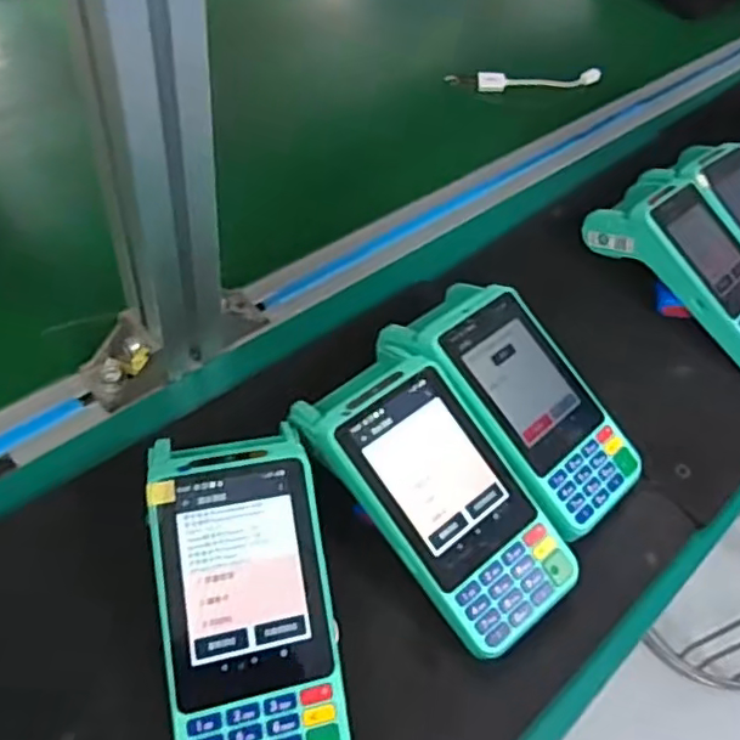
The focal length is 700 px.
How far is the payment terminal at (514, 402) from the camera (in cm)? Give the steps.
Edge pixels: (430, 310), (625, 496)
Real size ≈ 16.5 cm
Size in the image = √((625 − 430)² + (496 − 310)²) = 269 px
Distance = focal length × real size ÷ size in the image = 700 × 16.5 ÷ 269 = 42.9 cm
